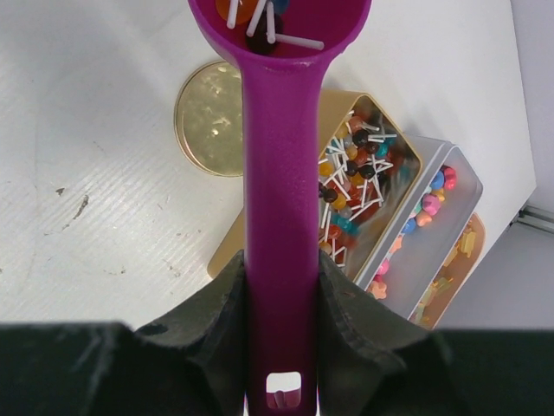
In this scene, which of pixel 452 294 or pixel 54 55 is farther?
pixel 452 294

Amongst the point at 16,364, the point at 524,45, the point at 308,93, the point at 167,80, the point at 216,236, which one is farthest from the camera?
the point at 524,45

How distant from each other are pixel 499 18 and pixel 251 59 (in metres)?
0.44

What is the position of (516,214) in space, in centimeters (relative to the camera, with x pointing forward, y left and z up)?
(64.4, -42.2, -1.2)

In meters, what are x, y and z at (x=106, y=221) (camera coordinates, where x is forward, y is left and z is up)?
(0.257, 0.117, -0.009)

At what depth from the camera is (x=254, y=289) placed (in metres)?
0.11

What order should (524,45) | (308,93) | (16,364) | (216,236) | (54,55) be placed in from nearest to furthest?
1. (16,364)
2. (308,93)
3. (54,55)
4. (216,236)
5. (524,45)

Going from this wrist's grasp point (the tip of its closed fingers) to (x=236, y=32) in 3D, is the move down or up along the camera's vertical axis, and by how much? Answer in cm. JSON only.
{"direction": "up", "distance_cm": 7.5}

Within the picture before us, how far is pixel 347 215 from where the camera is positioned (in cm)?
36.3

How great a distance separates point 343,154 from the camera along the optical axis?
32.7 centimetres

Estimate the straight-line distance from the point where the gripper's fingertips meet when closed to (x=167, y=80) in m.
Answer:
0.16

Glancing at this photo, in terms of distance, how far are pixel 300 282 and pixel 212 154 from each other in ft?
0.59

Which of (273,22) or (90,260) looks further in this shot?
(90,260)

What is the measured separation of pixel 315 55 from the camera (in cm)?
11.0

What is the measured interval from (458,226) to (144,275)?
321mm

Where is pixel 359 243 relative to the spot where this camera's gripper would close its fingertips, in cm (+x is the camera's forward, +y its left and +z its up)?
(21.6, -7.9, -1.5)

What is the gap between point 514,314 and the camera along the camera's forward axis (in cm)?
58.3

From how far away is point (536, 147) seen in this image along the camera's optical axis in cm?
54.9

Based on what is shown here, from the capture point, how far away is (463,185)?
407 millimetres

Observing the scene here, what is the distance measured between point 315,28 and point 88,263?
22.0 centimetres

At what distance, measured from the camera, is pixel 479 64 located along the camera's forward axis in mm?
425

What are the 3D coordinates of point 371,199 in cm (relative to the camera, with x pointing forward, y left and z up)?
(36.6, -9.3, 0.8)

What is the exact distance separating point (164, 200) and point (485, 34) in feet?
1.30

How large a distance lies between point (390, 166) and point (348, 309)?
12.03 inches

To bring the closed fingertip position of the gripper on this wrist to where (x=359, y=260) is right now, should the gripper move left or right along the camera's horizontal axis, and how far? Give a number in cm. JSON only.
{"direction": "right", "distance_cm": 7.6}

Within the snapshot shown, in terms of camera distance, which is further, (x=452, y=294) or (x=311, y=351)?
(x=452, y=294)

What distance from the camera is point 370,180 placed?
35.5 centimetres
